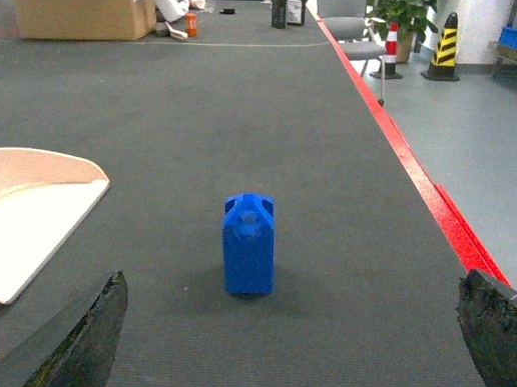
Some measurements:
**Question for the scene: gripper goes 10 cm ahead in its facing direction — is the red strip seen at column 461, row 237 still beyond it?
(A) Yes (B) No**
(A)

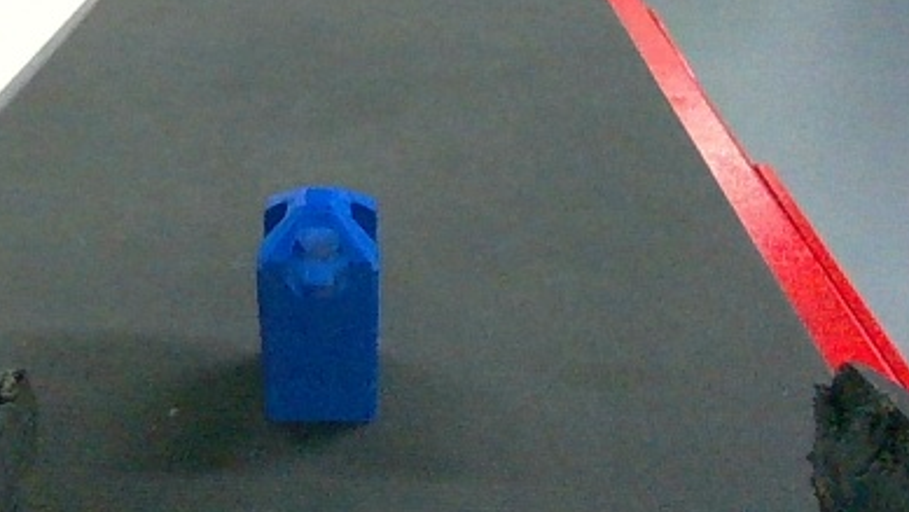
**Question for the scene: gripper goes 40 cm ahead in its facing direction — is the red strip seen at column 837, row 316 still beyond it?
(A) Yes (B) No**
(B)

